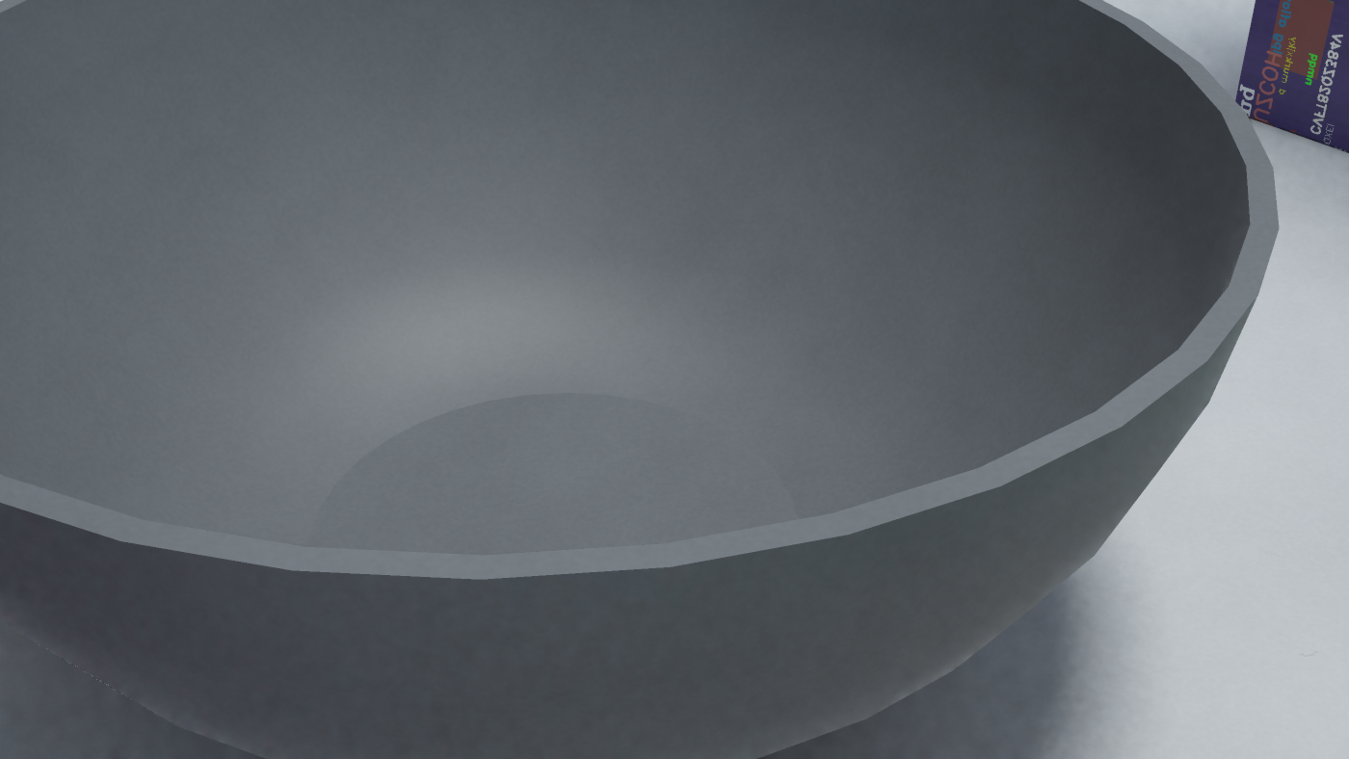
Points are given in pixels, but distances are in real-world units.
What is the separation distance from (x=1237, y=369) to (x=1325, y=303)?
1.19 inches

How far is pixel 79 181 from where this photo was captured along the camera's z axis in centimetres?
24.6

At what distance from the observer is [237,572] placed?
0.447 ft

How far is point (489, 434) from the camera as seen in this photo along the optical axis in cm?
26.0

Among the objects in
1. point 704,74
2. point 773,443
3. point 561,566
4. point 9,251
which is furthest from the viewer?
point 704,74

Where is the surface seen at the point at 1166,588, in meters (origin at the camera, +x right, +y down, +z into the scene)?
(0.068, 0.029, 0.236)

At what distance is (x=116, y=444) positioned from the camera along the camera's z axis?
23.3 centimetres

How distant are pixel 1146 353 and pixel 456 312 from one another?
0.115 meters

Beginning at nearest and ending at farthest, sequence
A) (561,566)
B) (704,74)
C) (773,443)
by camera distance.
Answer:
(561,566) → (773,443) → (704,74)

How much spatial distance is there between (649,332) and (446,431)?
1.51 inches

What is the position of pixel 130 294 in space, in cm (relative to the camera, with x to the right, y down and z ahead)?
(-8.0, -1.2, 24.9)

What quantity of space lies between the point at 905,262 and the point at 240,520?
0.106m

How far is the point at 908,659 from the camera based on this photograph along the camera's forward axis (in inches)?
6.29

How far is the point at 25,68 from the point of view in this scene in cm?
23.8

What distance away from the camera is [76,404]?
0.759ft

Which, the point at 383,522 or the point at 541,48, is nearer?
the point at 383,522

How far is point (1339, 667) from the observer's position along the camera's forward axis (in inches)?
8.77

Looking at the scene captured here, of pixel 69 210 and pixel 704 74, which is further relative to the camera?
pixel 704 74

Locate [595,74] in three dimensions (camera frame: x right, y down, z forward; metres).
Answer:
(-0.013, -0.051, 0.283)

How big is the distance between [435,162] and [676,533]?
81mm

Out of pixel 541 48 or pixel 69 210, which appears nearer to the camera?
pixel 69 210

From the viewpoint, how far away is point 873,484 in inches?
9.62

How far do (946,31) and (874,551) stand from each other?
137 millimetres
